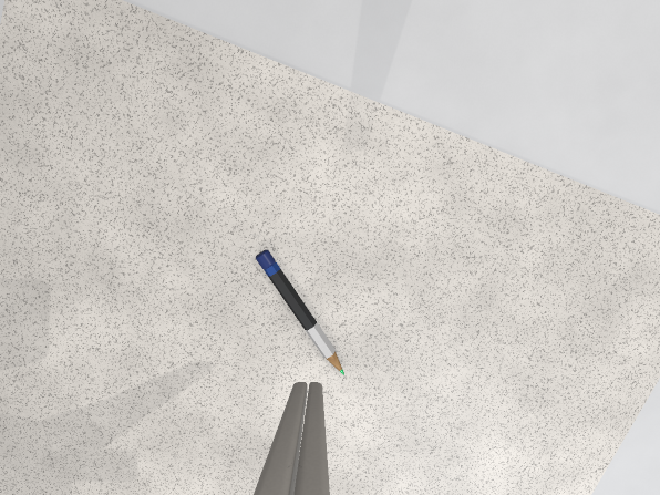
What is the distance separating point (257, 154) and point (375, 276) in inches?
4.13

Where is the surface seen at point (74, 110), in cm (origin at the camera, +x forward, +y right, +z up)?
(22.4, -14.7, 7.9)

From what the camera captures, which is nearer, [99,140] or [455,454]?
[99,140]

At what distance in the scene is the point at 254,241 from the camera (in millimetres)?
242

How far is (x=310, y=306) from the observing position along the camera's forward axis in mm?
252

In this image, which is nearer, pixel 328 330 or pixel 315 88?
pixel 315 88

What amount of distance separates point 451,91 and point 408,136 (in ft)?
0.118

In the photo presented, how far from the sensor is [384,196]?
23.8 centimetres

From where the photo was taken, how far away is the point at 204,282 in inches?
9.72

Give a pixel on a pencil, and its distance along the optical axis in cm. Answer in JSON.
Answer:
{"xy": [298, 308], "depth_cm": 24.3}

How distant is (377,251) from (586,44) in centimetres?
17.1

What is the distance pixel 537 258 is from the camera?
9.78 inches

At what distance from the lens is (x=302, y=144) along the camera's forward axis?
0.230 metres

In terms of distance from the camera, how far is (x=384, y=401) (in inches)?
10.54

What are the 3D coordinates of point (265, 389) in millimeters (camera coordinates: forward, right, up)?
(264, -44, -96)

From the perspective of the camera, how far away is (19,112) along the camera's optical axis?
0.223m

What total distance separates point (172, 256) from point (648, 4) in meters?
0.316
